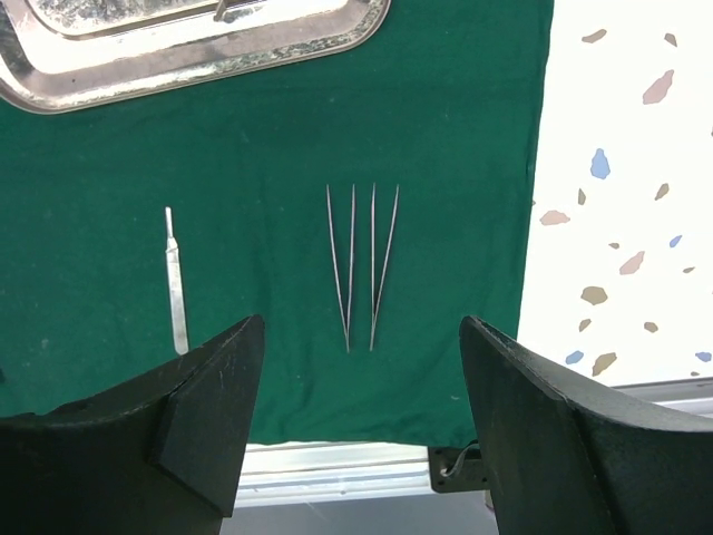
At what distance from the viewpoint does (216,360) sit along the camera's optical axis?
0.336 feet

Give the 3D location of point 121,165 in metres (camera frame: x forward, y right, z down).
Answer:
(0.290, -0.163, -0.073)

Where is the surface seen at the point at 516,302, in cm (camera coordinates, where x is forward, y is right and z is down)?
(32.9, 11.3, 2.1)

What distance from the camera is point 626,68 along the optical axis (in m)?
0.261

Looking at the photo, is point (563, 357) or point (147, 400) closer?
point (147, 400)

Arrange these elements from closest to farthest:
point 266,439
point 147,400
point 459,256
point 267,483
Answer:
point 147,400 < point 459,256 < point 266,439 < point 267,483

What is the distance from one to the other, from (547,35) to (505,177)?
85mm

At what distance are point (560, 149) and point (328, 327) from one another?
0.206m

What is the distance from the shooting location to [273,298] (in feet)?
1.089

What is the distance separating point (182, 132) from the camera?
28.0 centimetres

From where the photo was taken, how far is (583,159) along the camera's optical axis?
0.285 meters

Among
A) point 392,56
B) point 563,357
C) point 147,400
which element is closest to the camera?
point 147,400

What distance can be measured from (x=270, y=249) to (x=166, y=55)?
13.6 centimetres

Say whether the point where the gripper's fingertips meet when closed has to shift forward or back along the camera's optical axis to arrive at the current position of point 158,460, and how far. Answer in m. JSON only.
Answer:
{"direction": "back", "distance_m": 0.076}

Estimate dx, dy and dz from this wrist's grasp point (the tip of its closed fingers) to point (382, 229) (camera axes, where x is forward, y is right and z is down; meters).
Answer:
(0.157, 0.013, -0.050)

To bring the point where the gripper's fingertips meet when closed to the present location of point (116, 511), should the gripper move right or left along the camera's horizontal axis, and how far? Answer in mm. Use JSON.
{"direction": "left", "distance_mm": 36}

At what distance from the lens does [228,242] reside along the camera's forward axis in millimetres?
313

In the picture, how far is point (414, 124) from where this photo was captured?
276 mm

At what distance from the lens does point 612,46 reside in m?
0.255

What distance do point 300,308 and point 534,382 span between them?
0.857 ft

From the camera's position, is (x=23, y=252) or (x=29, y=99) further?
(x=23, y=252)

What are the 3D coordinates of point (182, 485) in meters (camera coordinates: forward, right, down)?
(0.083, -0.035, 0.040)

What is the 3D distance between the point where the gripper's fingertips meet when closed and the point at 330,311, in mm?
188

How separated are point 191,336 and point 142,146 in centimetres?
14.8

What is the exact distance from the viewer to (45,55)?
0.855 ft

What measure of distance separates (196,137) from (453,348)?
0.241 metres

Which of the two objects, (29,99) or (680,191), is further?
(680,191)
